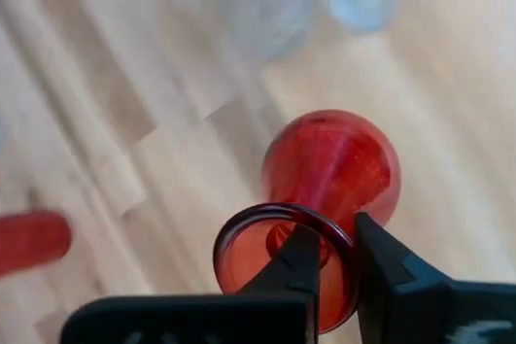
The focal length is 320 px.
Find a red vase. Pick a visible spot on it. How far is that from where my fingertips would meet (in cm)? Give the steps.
Where the fingertips would meet: pixel (332, 229), depth ≈ 10.9 cm
Red vase: pixel (27, 237), depth ≈ 26.7 cm
Ahead = object depth − fingertip depth = 26.7 − 10.9 = 15.8 cm
Right of the fingertips ≈ -24.5 cm
Down from the fingertips ≈ 3.5 cm
Distance = √(ahead² + right² + down²) = √(15.8² + (-24.5)² + 3.5²) = 29.4 cm
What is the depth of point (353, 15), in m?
0.224
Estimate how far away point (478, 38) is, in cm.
21.2
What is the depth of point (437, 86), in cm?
21.7
